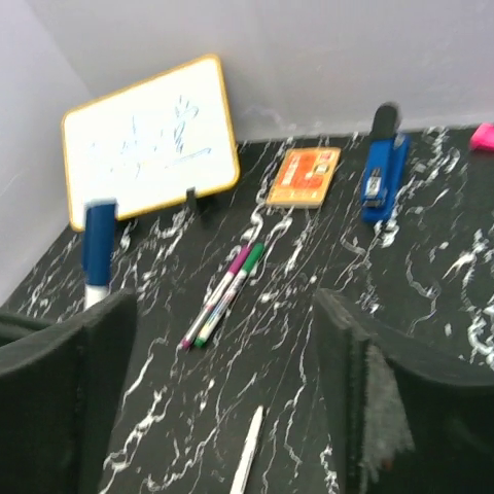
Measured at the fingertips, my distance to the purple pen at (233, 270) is 13.2 inches.
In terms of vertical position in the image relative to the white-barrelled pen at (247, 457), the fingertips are further up.
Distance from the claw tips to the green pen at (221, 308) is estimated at 12.2 inches.
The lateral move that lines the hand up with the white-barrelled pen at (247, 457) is 0.3 inches right.
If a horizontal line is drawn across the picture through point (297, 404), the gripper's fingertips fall above it.
